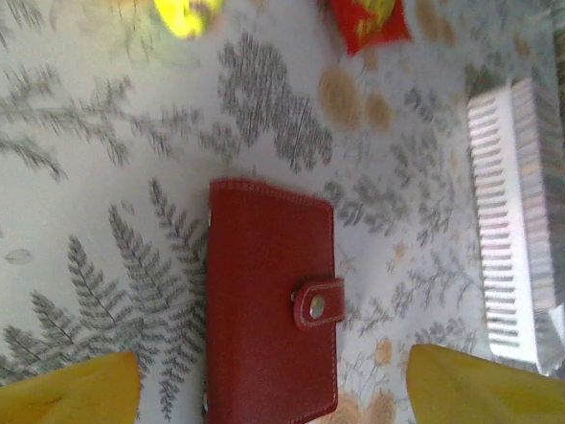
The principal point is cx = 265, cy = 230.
Find the whitish credit cards in the camera frame (x right, y down, z forward) and report its coordinates in inches. 8.7, 0.4, 12.6
